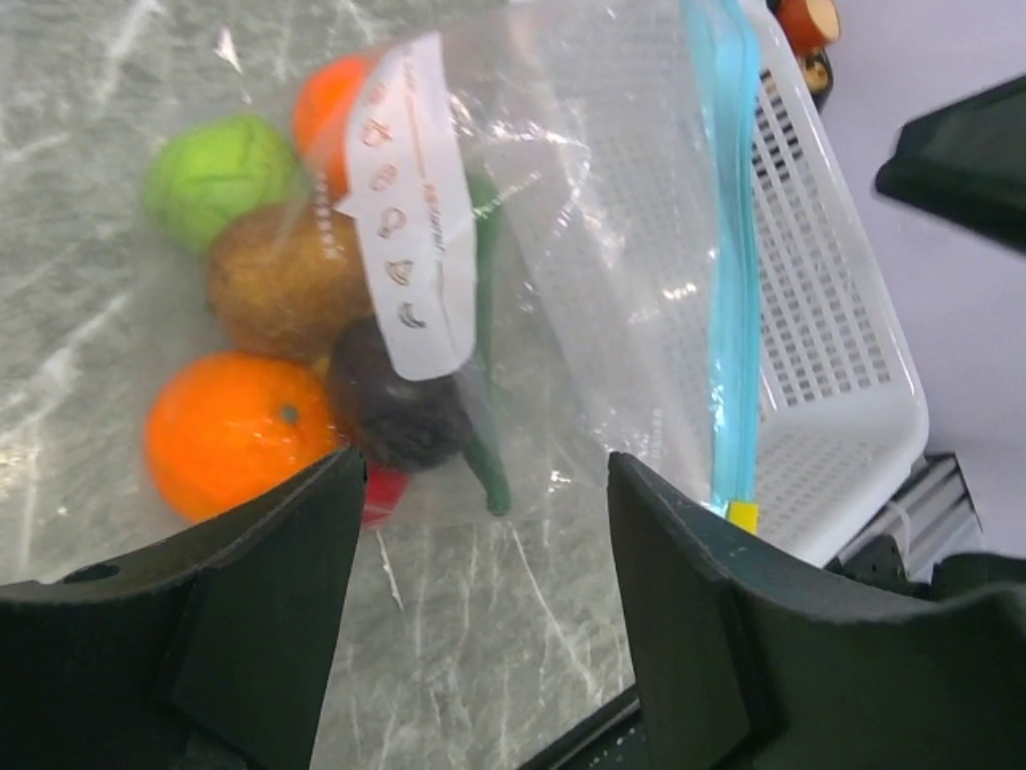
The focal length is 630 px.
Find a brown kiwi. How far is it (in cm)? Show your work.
Location: (286, 275)
Edges: (268, 204), (303, 361)
Size in the image = sqrt((303 - 268)^2 + (361 - 204)^2) = 161 px
Real size ≈ 5.9 cm
Distance from the camera = focal length * real size / size in the image = 630 * 5.9 / 161 = 23.1 cm
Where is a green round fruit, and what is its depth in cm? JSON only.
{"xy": [222, 174], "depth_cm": 24.8}
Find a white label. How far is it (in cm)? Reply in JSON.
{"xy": [420, 209], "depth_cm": 20.9}
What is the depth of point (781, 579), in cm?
7.6
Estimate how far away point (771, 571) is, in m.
0.080
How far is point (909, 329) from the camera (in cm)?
69.4
